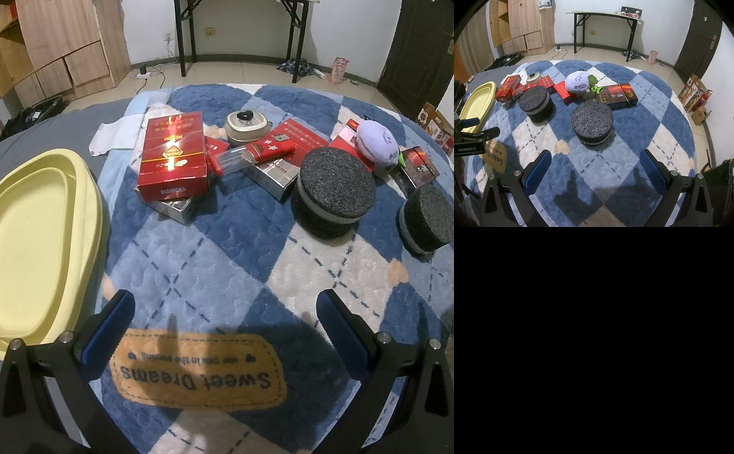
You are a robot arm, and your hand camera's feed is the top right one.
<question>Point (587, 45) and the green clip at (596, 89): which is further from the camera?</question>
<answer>Point (587, 45) is more distant.</answer>
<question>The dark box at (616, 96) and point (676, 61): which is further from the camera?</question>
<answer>Point (676, 61) is more distant.</answer>
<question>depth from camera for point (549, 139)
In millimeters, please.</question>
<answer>Looks like 237 mm.</answer>
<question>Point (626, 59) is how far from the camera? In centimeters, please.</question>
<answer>Roughly 174.8 cm.</answer>
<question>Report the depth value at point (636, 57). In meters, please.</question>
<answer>Maybe 1.813 m.</answer>
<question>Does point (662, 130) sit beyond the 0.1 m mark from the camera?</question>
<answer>yep</answer>
